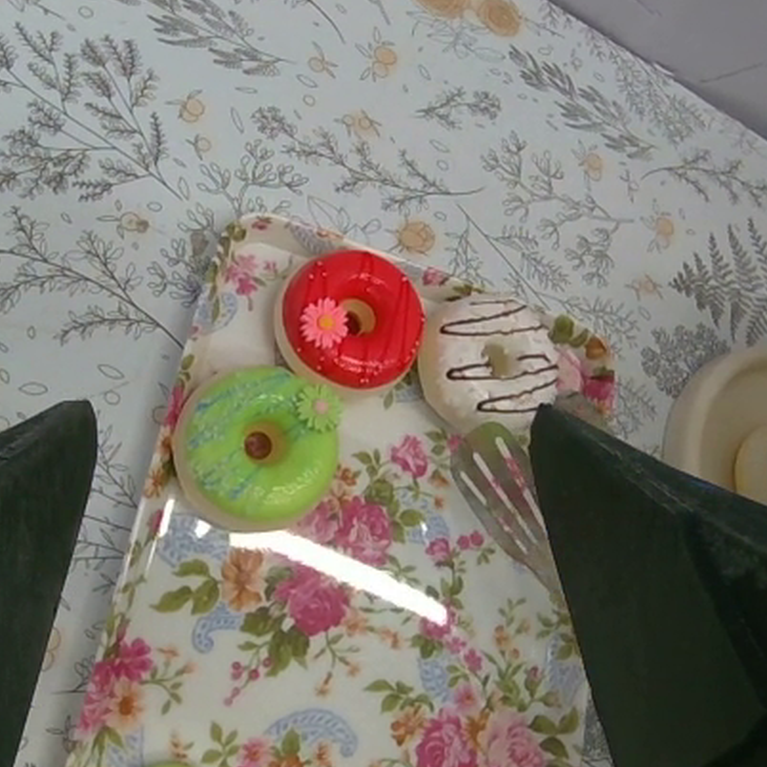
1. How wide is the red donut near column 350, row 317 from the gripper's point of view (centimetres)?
Around 7 centimetres across.
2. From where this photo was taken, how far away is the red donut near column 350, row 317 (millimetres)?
Its depth is about 329 millimetres.
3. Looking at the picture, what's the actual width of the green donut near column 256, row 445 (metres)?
0.07 metres, roughly.
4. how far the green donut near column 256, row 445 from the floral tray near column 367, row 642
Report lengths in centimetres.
It's about 10 centimetres.
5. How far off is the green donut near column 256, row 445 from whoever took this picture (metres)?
The green donut near column 256, row 445 sits about 0.30 metres away.
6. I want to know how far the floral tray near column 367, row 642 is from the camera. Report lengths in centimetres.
Approximately 32 centimetres.
